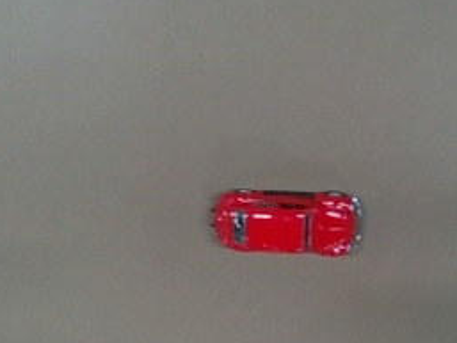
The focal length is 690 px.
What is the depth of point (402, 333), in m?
0.553
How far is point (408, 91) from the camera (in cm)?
51.3
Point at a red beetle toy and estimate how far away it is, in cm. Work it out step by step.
Location: (255, 221)
Edges: (213, 220), (359, 225)
Size in pixels = √((359 - 213)² + (225 - 220)²) = 146 px
Actual size ≈ 10.9 cm
Depth = focal length × actual size / size in pixels = 690 × 10.9 / 146 = 51.5 cm
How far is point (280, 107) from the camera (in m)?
0.516
